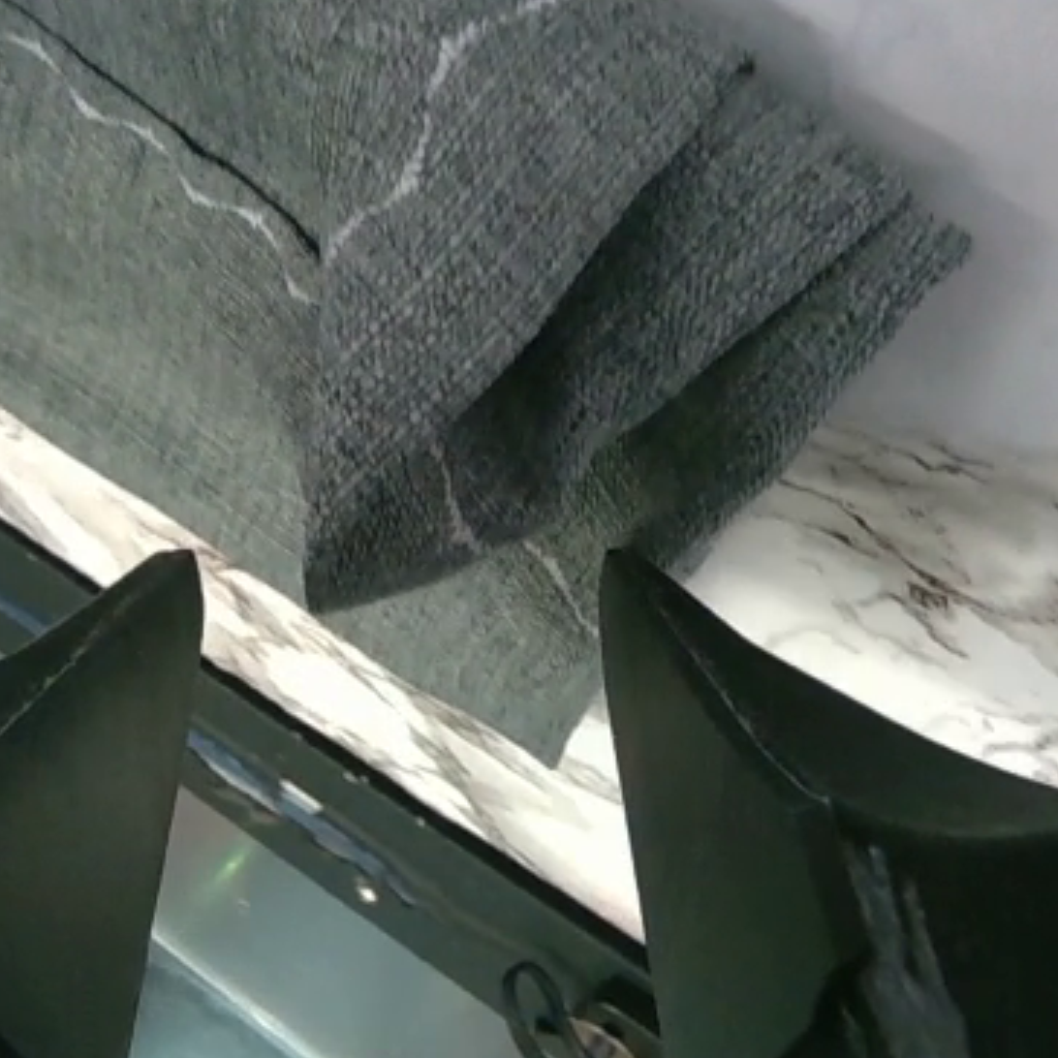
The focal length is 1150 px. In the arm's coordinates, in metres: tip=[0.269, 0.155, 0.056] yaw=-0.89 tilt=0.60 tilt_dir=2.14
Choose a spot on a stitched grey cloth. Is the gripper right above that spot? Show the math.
Stitched grey cloth: at (341, 210)
Spot straight below the gripper: (562, 385)
Error right in the image: about -0.004 m
Error up in the image: about 0.055 m
Image right, in the arm's axes = (cos(yaw), sin(yaw)) = (cos(-0.89), sin(-0.89)) = (0.629, -0.777)
Image up, in the arm's axes = (-sin(yaw), cos(yaw)) = (0.777, 0.629)
Move = error right * image right + error up * image up = -0.004 * (0.629, -0.777) + 0.055 * (0.777, 0.629) = (0.040, 0.038) m
Target = tip + move = (0.269, 0.155) + (0.040, 0.038) = (0.309, 0.193) m
Length of the move = sqrt(0.040^2 + 0.038^2) = 0.055 m
Lined up (within 0.02 m)? 0.055 >= 0.02, so no
